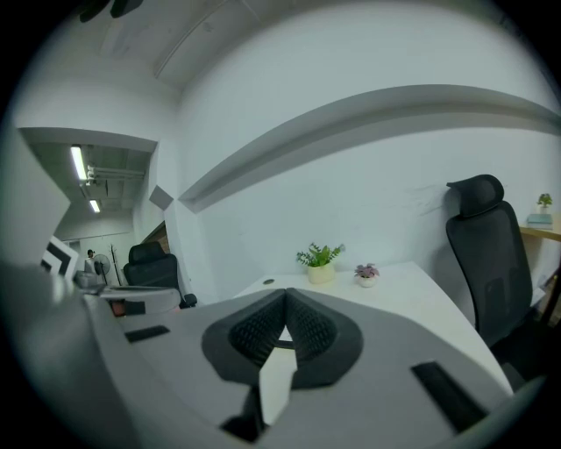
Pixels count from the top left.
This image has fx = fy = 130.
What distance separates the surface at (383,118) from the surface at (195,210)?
approximately 60.9 inches

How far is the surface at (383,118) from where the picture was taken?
approximately 17.7 inches

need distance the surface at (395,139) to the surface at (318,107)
approximately 15.3 inches

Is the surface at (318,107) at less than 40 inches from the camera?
yep

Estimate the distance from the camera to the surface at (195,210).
approximately 44.3 inches

